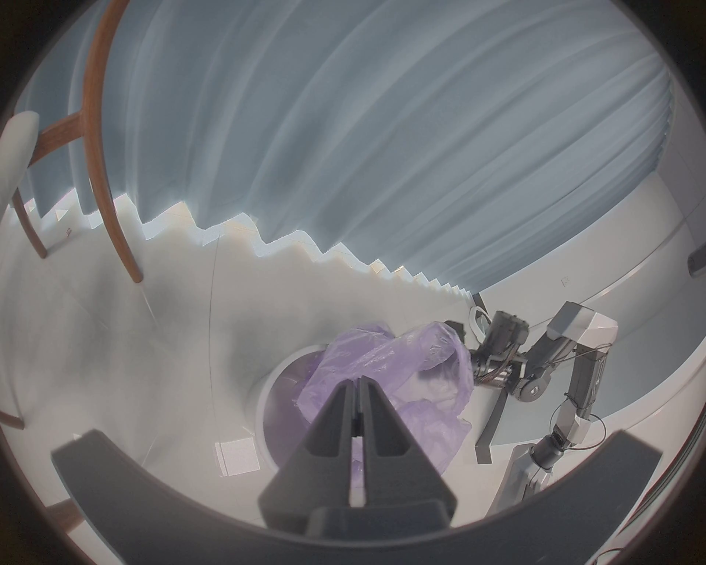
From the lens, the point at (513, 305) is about 1516 mm away.
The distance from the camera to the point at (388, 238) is 690 mm.
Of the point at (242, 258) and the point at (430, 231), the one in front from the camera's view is the point at (242, 258).
